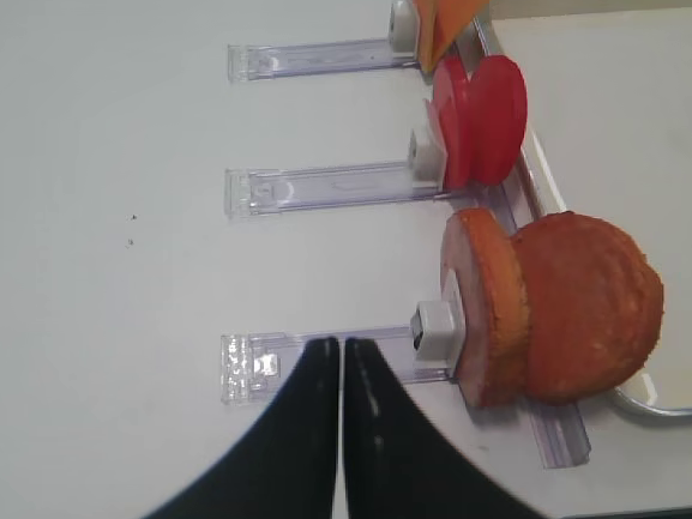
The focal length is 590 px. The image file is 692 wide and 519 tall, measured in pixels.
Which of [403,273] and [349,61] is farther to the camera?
[349,61]

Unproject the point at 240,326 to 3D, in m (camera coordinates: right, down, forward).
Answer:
(-0.063, 0.040, 0.351)

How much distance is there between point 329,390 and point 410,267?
0.920ft

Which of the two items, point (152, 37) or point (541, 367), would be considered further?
point (152, 37)

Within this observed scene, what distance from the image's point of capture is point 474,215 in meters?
0.28

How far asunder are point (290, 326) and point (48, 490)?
14.8cm

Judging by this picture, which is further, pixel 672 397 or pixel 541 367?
pixel 672 397

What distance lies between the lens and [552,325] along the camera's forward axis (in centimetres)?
29.0

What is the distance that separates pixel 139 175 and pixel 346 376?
0.36 meters

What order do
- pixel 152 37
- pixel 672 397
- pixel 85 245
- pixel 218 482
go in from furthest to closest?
pixel 152 37, pixel 85 245, pixel 672 397, pixel 218 482

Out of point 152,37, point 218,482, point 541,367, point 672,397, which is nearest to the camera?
point 218,482

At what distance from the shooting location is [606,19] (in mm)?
495

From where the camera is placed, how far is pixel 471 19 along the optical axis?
1.392ft

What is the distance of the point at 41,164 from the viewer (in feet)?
1.39

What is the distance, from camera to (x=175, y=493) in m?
0.30

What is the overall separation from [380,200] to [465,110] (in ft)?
0.28

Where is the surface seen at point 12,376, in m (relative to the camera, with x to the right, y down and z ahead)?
(-0.189, 0.066, 0.338)

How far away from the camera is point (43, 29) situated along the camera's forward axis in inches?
20.02

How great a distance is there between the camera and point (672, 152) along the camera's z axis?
41.6 cm

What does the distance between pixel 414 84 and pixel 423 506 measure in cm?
43.1

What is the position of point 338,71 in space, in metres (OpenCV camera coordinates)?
(-0.006, -0.153, 0.469)

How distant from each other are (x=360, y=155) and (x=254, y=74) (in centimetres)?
12.2

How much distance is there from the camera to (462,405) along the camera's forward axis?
0.33 m
